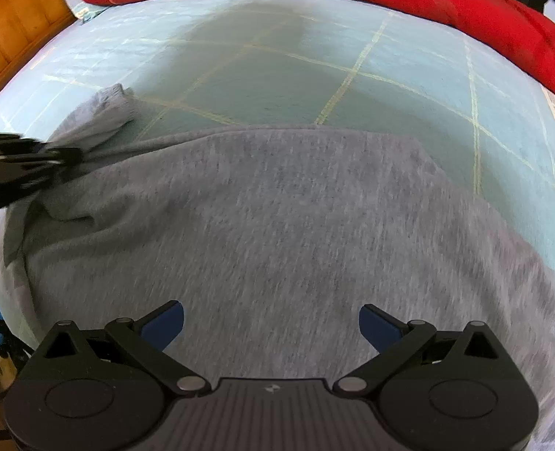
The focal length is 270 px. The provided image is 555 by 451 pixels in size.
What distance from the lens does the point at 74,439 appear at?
1.23 inches

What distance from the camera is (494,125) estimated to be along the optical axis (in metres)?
0.249

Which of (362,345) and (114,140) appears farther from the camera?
(114,140)

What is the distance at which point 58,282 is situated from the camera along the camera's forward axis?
18.9 centimetres

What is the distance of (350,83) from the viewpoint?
0.276 meters

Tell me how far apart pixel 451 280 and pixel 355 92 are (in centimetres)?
21.2

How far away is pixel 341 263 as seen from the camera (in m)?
0.175

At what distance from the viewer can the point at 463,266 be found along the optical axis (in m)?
0.162

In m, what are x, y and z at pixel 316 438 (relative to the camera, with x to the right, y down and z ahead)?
(0.008, 0.042, 0.043)

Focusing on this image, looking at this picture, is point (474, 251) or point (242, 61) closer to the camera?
point (474, 251)

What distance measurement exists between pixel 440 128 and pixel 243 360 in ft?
0.932

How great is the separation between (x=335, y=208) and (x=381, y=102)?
0.154 m

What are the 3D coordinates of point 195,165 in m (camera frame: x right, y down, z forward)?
(-0.063, -0.047, 0.207)

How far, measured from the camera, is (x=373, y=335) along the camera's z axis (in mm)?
117

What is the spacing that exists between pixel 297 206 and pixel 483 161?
21.3 cm

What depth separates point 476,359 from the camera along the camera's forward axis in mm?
59

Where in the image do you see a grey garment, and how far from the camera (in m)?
(282, 217), 0.193 m

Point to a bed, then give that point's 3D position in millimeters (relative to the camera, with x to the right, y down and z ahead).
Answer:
(267, 77), at (-10, -170, 287)

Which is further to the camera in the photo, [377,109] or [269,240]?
[377,109]
